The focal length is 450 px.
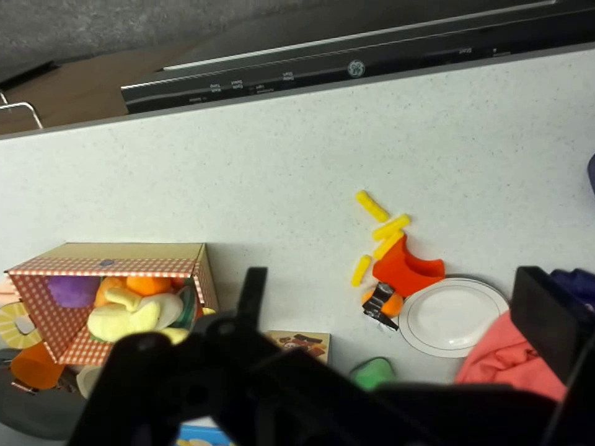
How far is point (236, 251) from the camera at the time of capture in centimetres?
66.7

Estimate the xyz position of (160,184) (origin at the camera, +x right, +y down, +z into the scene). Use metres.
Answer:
(-0.187, -0.053, 0.621)

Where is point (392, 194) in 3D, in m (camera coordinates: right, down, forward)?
(0.122, -0.036, 0.584)

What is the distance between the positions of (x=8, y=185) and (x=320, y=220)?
44.9 centimetres

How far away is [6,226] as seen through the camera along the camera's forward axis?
27.47 inches

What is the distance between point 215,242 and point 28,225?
0.955ft

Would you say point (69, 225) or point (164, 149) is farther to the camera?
point (69, 225)

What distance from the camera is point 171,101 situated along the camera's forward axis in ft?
2.068

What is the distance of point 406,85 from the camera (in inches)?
20.10

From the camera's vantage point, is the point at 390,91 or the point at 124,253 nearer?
the point at 390,91

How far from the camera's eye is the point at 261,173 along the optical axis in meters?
0.592

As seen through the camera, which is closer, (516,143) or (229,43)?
(516,143)

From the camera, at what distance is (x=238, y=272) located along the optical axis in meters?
0.690

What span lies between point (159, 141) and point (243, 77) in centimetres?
13.9

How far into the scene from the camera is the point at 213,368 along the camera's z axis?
11.1 centimetres

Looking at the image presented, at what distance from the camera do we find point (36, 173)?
637 mm

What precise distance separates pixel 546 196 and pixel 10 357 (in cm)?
95.0
